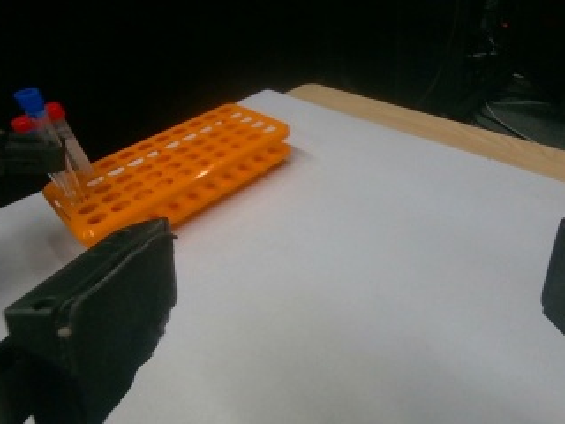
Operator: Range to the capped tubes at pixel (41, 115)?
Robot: 35 cm
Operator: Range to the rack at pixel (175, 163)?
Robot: 42 cm
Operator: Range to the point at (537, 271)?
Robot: 28 cm
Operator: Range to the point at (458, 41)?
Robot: 139 cm
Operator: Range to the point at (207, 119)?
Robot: 49 cm
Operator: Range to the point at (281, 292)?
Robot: 31 cm
